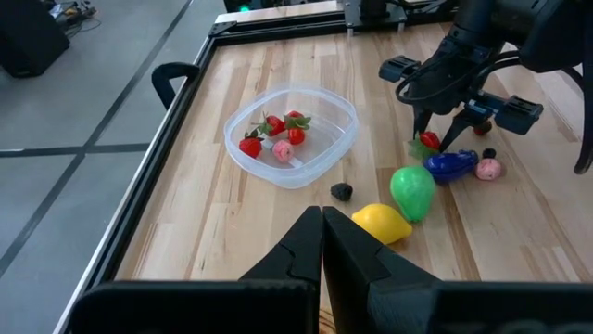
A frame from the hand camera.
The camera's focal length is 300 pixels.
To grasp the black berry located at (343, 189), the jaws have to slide right.
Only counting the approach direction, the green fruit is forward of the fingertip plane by twenty-one centimetres.
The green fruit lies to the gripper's right.
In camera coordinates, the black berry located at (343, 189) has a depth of thirty-eight centimetres.
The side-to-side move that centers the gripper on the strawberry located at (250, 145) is eight centimetres left.
